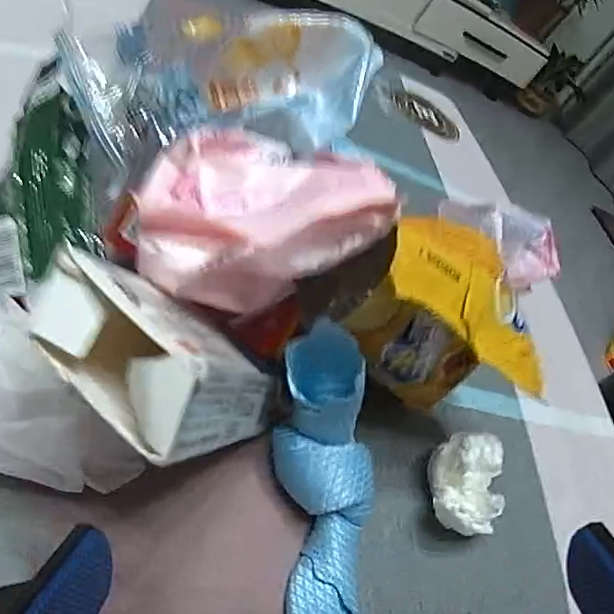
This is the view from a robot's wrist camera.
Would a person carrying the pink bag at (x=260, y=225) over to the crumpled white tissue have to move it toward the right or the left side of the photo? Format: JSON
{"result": "right"}

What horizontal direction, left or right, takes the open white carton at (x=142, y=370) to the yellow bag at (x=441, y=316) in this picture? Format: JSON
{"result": "right"}

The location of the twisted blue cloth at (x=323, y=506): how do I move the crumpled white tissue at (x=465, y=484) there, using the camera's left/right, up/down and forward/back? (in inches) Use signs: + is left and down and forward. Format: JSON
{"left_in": 2.6, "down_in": 0.0, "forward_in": -1.5}

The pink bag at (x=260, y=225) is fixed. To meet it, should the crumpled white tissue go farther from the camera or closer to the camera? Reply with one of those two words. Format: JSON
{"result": "closer"}

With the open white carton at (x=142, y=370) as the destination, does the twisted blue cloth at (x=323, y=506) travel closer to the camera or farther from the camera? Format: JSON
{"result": "closer"}

